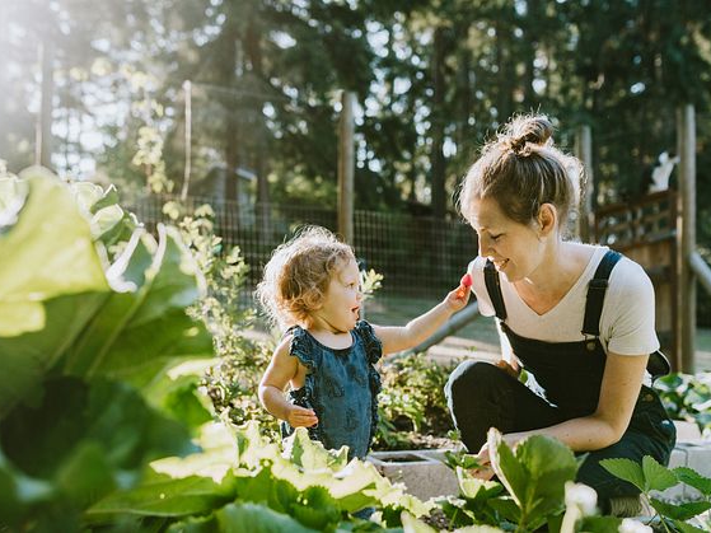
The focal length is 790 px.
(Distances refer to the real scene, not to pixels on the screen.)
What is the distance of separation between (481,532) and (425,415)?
360 centimetres

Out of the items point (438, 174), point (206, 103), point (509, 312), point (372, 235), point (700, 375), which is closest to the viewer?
point (509, 312)

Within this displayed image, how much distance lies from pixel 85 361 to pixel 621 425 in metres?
1.76

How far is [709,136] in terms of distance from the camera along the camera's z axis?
75.6 feet

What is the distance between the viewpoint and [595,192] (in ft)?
62.9

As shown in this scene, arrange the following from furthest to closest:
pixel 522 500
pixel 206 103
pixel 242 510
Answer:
pixel 206 103 → pixel 522 500 → pixel 242 510

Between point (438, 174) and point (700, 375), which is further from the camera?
point (438, 174)

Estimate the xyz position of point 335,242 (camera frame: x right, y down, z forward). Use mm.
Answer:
(-77, -91, 2958)

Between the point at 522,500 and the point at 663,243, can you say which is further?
the point at 663,243

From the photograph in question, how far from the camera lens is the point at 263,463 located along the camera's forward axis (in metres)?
0.73

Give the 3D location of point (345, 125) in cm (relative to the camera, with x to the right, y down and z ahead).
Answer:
(-7, -98, 548)

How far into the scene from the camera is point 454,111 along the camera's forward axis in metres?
22.6

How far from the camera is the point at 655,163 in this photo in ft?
37.3

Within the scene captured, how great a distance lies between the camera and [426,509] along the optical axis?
2.80 feet

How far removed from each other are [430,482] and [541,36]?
21350 millimetres

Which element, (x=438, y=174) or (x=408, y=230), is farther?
(x=438, y=174)

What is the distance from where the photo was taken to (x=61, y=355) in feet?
1.62

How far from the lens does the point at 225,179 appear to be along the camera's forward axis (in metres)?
18.4

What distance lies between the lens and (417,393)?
13.2ft

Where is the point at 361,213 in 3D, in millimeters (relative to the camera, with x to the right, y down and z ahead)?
(54, -468, 6931)

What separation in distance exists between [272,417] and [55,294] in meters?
2.59

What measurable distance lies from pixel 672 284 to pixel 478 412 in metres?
4.91

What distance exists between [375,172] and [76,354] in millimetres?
19516
